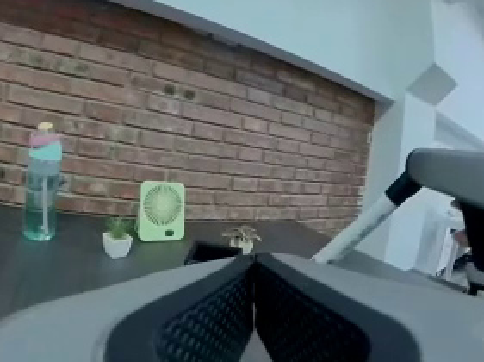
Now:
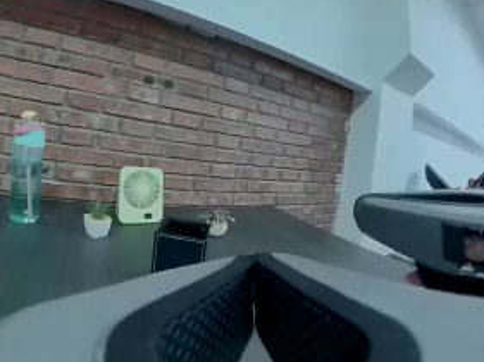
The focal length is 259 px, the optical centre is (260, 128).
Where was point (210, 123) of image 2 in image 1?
[233, 135]
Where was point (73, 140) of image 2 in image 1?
[90, 152]
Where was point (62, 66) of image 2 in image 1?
[80, 75]
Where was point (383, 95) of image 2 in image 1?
[406, 105]
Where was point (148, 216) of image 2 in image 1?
[170, 233]
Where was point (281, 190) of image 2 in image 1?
[303, 204]
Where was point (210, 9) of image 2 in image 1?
[234, 17]
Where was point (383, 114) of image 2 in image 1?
[406, 125]
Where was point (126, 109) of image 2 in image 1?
[146, 120]
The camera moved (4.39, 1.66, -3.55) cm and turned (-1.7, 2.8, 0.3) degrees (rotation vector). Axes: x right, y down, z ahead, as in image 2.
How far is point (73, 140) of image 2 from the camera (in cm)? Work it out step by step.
In image 1: (90, 152)
Lens distortion: too large to triangulate
Depth ≈ 74.5 cm
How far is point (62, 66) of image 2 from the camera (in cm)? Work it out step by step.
In image 1: (80, 75)
Lens distortion: too large to triangulate
Depth ≈ 71.7 cm
